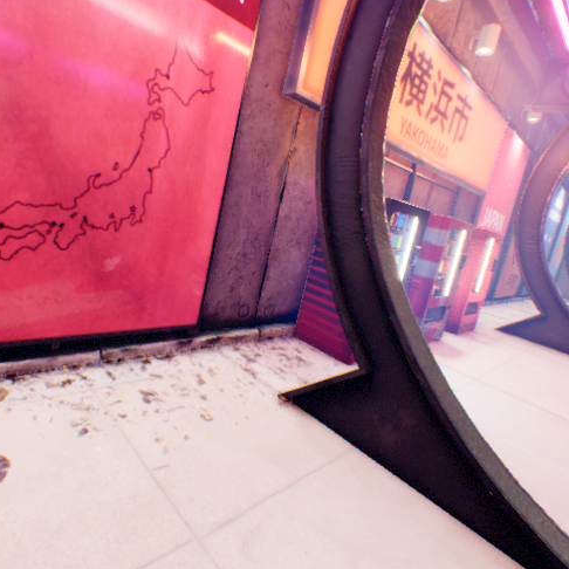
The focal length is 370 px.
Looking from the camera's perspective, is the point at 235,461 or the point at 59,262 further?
the point at 59,262

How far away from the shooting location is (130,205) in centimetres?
302

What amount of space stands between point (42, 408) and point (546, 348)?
8983 millimetres

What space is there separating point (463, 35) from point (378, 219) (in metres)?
5.67

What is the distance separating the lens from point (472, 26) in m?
6.63

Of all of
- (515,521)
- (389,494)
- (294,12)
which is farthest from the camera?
(294,12)

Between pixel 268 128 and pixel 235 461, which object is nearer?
pixel 235 461

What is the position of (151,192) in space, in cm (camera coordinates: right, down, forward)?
(-117, -81, 312)

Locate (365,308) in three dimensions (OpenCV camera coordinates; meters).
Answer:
(0.62, 0.17, 3.03)

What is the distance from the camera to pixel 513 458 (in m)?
3.59

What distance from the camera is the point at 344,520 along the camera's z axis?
7.77 ft

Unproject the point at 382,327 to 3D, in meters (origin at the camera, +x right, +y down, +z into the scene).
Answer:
(0.72, 0.31, 2.94)

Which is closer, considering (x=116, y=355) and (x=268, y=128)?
(x=116, y=355)

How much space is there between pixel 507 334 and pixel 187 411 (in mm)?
8007

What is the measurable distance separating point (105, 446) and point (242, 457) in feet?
2.93

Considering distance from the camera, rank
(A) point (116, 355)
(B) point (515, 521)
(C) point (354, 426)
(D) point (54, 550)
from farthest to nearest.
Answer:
(A) point (116, 355)
(C) point (354, 426)
(B) point (515, 521)
(D) point (54, 550)

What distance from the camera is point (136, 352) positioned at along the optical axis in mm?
3523

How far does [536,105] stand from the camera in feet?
27.1

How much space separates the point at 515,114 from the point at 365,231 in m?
9.23

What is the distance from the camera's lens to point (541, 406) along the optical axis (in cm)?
497

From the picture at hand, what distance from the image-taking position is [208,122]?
331 cm

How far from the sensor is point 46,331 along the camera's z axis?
2.85 meters

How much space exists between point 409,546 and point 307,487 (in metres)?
0.62
